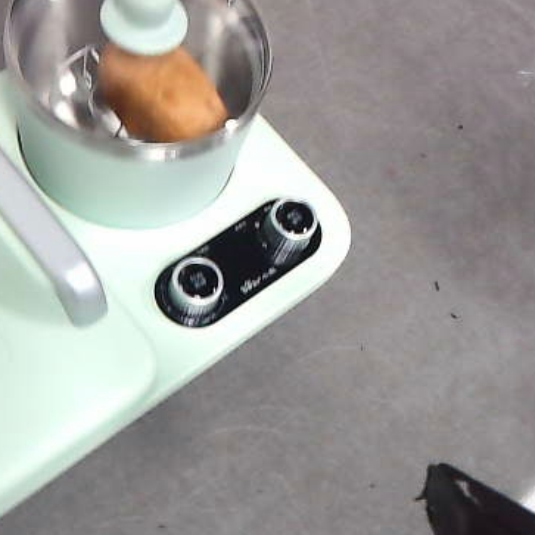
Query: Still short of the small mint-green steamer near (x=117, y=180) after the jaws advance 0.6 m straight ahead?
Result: no
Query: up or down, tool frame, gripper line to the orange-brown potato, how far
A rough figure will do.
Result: Target offset 0.06 m up.
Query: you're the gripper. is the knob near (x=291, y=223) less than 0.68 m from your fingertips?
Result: yes
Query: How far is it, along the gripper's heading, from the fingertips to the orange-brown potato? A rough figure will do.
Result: 0.31 m in the pointing direction.
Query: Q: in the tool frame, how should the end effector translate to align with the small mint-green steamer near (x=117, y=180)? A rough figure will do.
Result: Just 0.04 m left and 0.01 m up.
